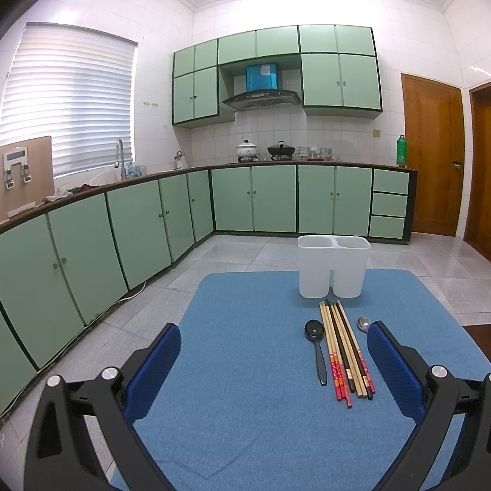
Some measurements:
<question>The white two-cell holder at x=314, y=254 stays where it is. Does the black spoon at x=314, y=329 need to move up or down in the image to get there?</question>
<answer>Up</answer>
<question>Is the white two-cell holder at x=314, y=254 less than 5 cm wide from edge to edge? Write 1 for yes and 0 for no.</question>
<answer>0</answer>
